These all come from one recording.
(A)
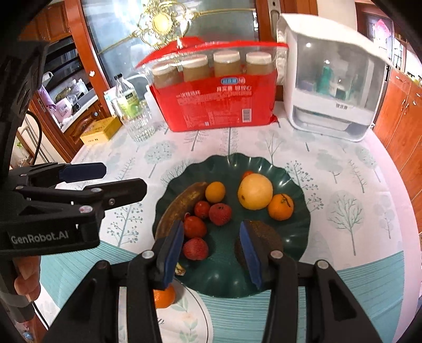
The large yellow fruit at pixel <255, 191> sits 8 inches from the camera.
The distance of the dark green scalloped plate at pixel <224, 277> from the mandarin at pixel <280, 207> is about 5 inches.
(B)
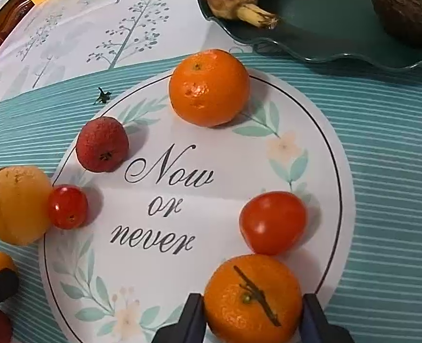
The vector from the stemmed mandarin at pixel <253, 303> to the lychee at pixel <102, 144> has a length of 5 inches.
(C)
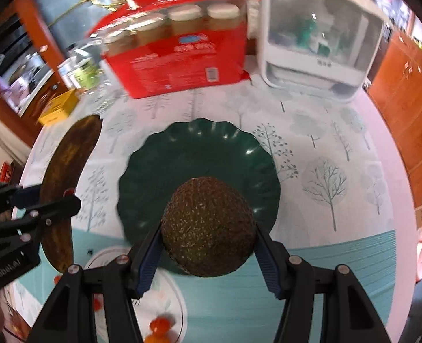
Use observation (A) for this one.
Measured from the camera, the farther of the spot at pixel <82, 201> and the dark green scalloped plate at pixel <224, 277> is the dark green scalloped plate at pixel <224, 277>.
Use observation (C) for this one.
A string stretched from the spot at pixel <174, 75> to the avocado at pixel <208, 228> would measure 13 inches.
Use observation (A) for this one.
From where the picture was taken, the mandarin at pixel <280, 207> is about 8 inches away.
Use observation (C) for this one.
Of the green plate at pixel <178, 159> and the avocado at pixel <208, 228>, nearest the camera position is the avocado.
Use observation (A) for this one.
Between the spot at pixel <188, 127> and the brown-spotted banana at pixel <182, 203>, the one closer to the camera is the brown-spotted banana at pixel <182, 203>.
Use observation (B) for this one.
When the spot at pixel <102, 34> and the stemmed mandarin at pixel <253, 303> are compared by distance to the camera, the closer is the stemmed mandarin at pixel <253, 303>.
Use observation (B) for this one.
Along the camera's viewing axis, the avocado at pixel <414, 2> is 5 inches out.
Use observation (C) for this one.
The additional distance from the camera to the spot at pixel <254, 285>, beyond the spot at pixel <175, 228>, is 4 inches.
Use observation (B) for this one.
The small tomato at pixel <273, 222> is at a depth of 5 inches.
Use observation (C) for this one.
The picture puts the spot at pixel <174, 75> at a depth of 13 inches.
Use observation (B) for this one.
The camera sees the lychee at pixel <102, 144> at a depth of 6 inches.
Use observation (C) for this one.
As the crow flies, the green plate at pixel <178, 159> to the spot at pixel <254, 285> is 9 inches.
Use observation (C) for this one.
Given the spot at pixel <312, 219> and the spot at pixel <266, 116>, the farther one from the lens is the spot at pixel <266, 116>.
